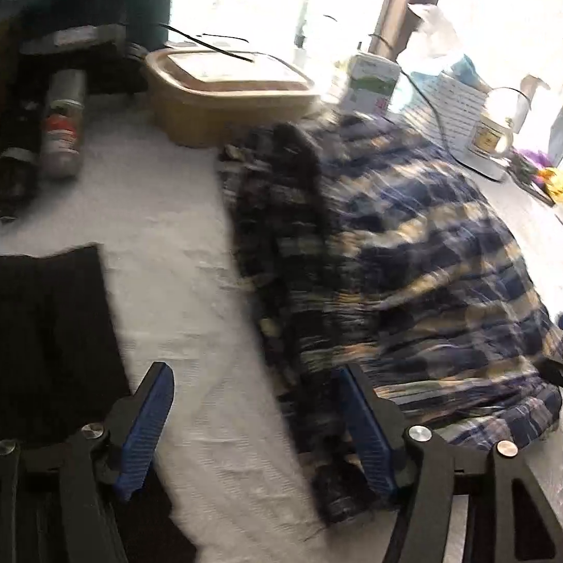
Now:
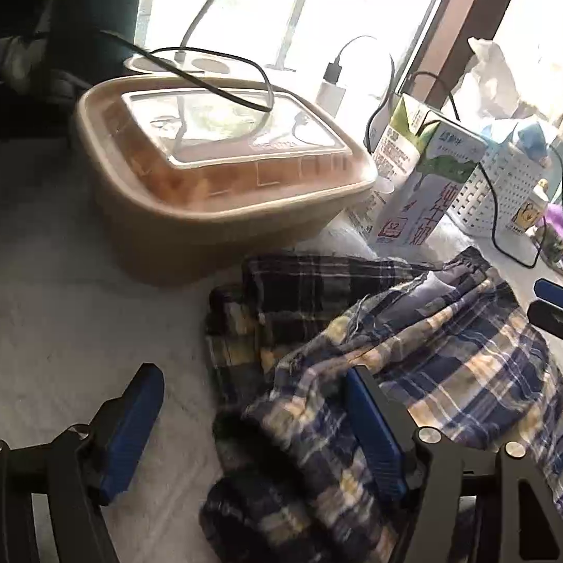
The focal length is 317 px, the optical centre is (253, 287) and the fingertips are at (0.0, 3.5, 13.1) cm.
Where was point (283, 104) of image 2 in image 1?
[266, 59]
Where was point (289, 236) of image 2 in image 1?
[264, 114]
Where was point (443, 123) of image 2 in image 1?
[360, 55]
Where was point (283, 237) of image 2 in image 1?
[260, 114]
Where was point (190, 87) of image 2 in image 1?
[208, 52]
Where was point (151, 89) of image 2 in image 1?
[186, 53]
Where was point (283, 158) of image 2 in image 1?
[263, 80]
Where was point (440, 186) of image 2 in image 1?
[374, 98]
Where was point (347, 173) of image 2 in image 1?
[302, 89]
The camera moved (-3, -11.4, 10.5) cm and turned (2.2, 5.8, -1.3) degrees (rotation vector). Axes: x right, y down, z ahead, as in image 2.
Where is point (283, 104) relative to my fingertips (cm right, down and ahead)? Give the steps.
Same point in image 1: (266, 59)
Lens distortion: large, but it has little effect on this depth
Without the rotation = (266, 59) rotated by (-2.2, -5.8, 1.3) degrees = (239, 77)
Shift in x = 239 - 283 = -44 px
Pixels from centre = 239 - 253 = -14 px
Depth = (focal length * move right - pixels from centre * move ahead) / shift = (317 * (-3) - (-14) * 10.5) / (-44) = (-951 - (-147)) / (-44) = -804 / (-44) = 18.3 cm
Right of the camera ≈ 2.0 cm
Down from the camera ≈ -12.0 cm
Offset = (right, down, depth) - fingertips = (2.0, -12.0, 18.3) - (0.0, 3.5, 13.1) = (2.0, -15.5, 5.2) cm
If I closed now, would that point be between the fingertips? no
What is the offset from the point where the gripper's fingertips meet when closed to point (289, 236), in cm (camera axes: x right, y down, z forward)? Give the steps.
Same point in image 1: (264, 114)
Lens distortion: too large to triangulate
Depth by eye ≈ 16.2 cm
Right of the camera = (x - centre x) * depth / focal length = (289 - 253) * 16.2 / 317 = 1.8 cm
Down from the camera = (y - centre y) * depth / focal length = (236 - 287) * 16.2 / 317 = -2.6 cm
Offset = (right, down, depth) - fingertips = (1.8, -2.6, 16.2) - (0.0, 3.5, 13.1) = (1.8, -6.1, 3.1) cm
If I closed now, would that point be between the fingertips? no
